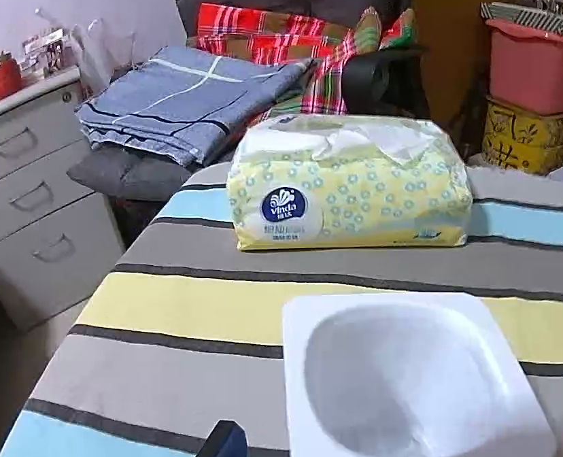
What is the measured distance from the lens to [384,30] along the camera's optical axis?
588 mm

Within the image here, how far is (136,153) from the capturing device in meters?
0.56

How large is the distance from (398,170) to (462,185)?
0.119 feet

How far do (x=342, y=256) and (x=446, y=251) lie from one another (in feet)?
0.20

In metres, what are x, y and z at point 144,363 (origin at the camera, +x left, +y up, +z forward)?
(0.066, -0.059, 0.182)

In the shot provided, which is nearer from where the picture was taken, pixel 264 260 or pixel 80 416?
pixel 80 416

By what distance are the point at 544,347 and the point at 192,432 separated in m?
0.16

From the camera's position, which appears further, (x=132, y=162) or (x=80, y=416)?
(x=132, y=162)

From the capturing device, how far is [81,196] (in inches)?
37.09

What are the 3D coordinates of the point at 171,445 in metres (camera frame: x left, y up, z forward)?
(0.046, -0.080, 0.143)

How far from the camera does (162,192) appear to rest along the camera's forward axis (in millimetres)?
525

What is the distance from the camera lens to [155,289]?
8.94 inches

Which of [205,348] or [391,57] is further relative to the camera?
[391,57]

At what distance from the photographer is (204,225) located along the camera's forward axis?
279 mm

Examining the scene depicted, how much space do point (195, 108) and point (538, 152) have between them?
0.76 meters

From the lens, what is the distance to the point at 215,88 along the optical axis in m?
0.65

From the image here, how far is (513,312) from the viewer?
181mm

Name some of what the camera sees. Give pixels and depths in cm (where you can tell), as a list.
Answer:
- yellow tissue pack (347, 185): 21.5 cm
- striped bench (185, 343): 18.9 cm
- white cup (411, 404)
